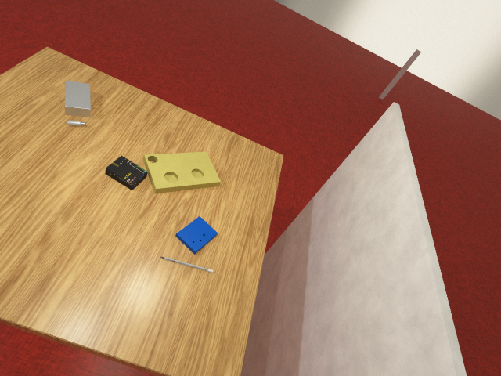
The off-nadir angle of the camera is 46 degrees.
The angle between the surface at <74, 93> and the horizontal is 0 degrees.
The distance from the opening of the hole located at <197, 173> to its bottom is 1.1 centimeters.
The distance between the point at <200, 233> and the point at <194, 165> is 23.2 centimeters.
